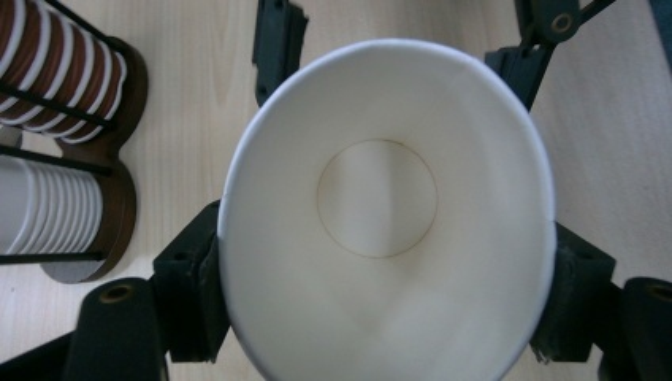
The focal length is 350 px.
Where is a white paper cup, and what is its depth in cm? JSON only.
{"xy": [387, 215], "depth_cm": 13.5}
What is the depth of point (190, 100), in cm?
26.3
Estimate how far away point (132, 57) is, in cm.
27.8
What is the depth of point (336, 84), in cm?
7.9
